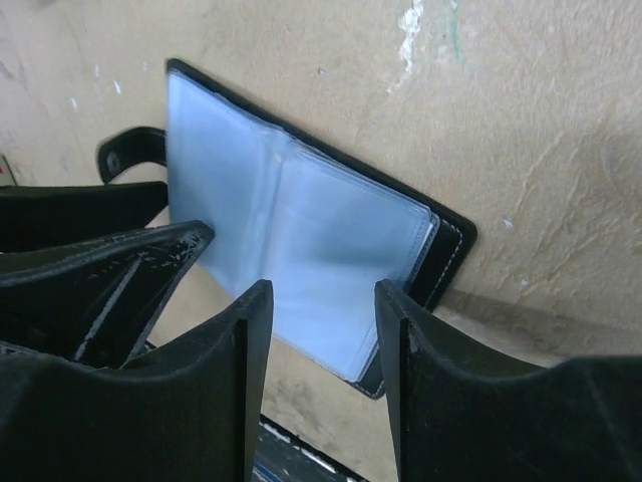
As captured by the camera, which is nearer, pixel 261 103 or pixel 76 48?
pixel 261 103

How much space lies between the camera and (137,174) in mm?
253

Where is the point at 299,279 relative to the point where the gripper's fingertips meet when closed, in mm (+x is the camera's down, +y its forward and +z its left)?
(-1, 24, 11)

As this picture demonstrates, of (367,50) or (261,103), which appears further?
(261,103)

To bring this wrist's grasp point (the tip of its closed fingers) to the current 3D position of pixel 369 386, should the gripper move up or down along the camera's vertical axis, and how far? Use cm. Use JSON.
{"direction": "down", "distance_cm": 4.8}

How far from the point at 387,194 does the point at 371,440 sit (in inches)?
5.73

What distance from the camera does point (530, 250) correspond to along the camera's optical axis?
11.6 cm

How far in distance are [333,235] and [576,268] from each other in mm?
81

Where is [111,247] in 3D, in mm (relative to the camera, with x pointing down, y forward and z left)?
(0, 163, 90)

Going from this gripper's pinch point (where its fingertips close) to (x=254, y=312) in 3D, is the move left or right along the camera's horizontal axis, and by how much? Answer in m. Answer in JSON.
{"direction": "left", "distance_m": 0.019}

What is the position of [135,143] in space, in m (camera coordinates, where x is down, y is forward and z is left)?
(-0.054, 0.203, 0.100)

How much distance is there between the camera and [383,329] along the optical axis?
133 mm

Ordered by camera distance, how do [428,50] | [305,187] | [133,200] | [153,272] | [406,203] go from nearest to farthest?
[428,50]
[406,203]
[305,187]
[153,272]
[133,200]

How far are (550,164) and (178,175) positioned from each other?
0.17 meters

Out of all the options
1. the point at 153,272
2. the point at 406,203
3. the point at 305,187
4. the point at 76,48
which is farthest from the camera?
the point at 76,48

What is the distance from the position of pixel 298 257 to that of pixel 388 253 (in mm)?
44

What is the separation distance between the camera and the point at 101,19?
0.681 ft

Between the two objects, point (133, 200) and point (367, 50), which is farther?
point (133, 200)

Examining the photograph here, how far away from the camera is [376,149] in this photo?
13.5cm

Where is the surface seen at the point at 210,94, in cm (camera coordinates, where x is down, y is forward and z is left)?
(-6.5, 16.9, 5.1)

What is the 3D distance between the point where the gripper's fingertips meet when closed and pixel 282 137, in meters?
0.06

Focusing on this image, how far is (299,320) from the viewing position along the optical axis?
184 millimetres

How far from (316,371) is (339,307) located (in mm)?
68

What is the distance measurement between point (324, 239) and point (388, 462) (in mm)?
135

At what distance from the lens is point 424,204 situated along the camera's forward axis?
130 millimetres

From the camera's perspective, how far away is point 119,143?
19.9 centimetres

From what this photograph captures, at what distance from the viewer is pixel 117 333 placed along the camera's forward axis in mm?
179
